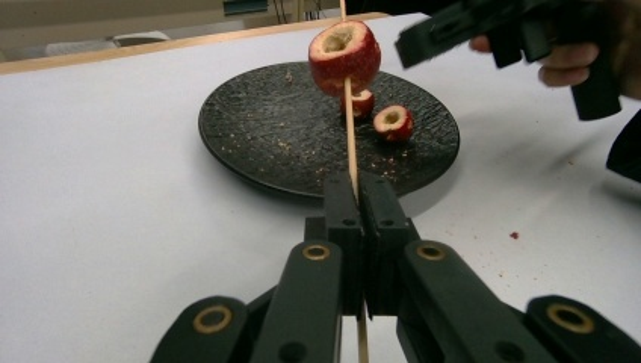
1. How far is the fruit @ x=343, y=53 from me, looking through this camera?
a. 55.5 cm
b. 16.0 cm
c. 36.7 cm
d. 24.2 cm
b
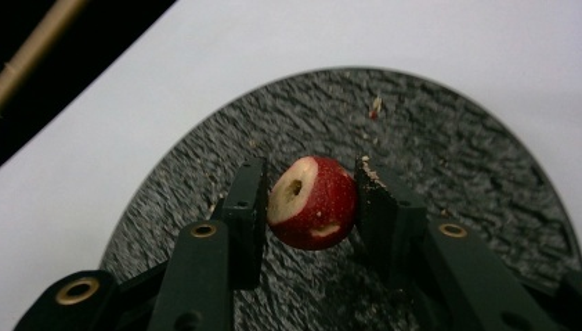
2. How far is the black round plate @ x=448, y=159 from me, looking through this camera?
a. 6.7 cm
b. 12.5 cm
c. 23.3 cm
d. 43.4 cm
b
